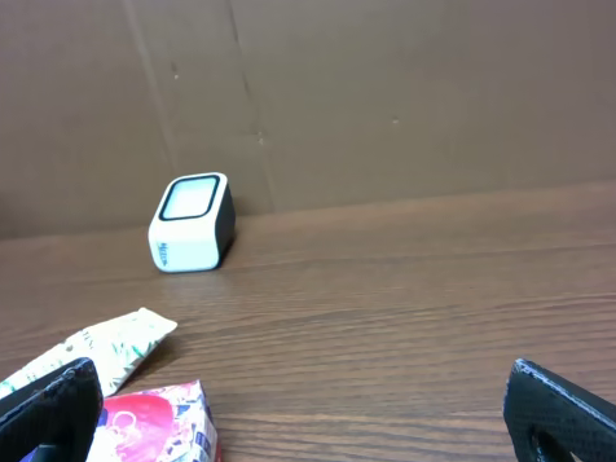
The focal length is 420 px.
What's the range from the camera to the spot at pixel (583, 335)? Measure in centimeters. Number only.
33.4
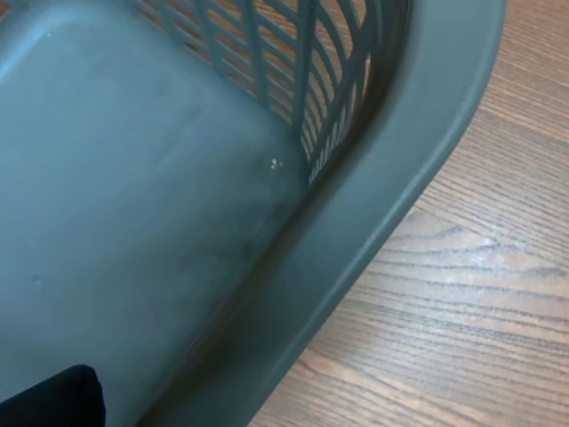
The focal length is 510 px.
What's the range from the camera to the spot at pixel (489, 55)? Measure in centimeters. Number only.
8.3
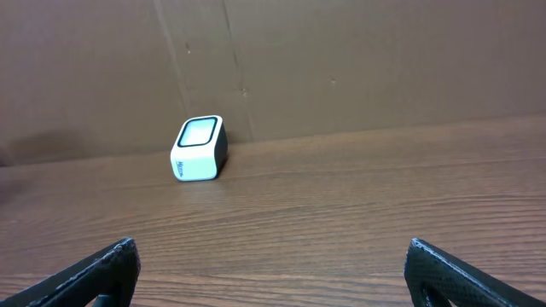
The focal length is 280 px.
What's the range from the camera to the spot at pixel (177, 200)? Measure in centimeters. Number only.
48.2
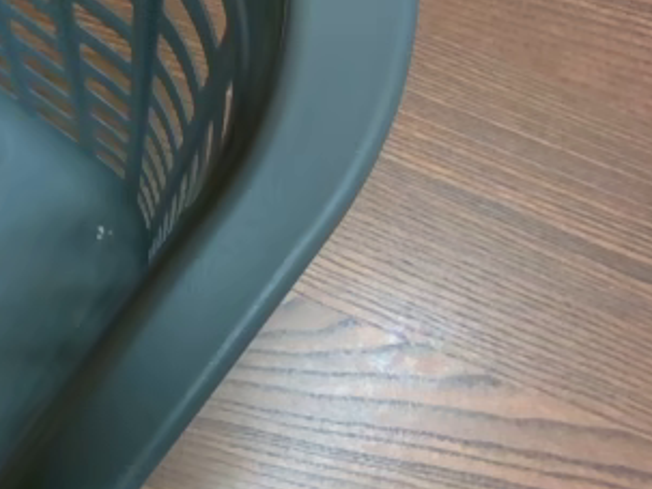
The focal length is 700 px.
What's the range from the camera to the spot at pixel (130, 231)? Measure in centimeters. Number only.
35.5
